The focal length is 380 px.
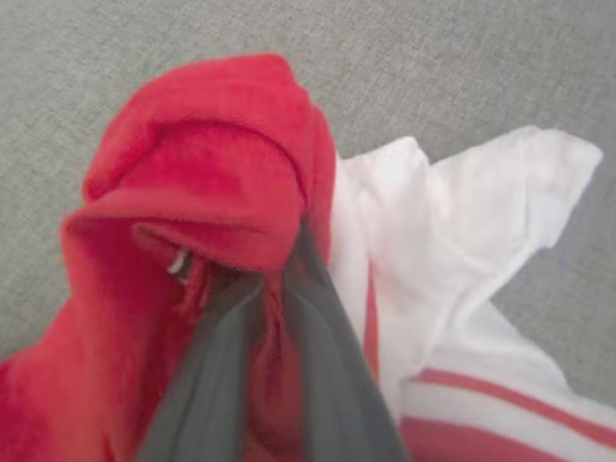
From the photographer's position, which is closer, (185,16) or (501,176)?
(501,176)

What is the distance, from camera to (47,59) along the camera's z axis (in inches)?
5.10

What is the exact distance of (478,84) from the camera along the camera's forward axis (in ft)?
0.446

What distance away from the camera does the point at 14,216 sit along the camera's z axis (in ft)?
0.363

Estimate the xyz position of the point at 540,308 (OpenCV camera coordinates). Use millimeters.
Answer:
(69, 23, 115)

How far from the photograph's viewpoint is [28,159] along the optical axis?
11.6 centimetres

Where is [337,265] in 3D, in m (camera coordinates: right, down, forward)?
(0.008, 0.009, 0.100)

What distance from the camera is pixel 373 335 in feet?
0.321

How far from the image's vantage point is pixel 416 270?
0.329 ft

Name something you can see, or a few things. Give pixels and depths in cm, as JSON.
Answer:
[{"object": "white sleeve", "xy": [471, 199], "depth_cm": 10.4}]

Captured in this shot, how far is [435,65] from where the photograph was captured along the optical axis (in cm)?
13.7

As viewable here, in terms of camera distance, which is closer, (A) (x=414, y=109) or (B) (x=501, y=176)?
(B) (x=501, y=176)

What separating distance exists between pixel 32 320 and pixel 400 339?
10.1 cm

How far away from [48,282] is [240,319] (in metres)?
0.072

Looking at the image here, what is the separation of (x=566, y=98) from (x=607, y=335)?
84 mm

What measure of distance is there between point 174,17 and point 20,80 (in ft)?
0.203

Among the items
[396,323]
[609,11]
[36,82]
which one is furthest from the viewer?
[609,11]

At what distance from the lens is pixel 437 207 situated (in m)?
0.103
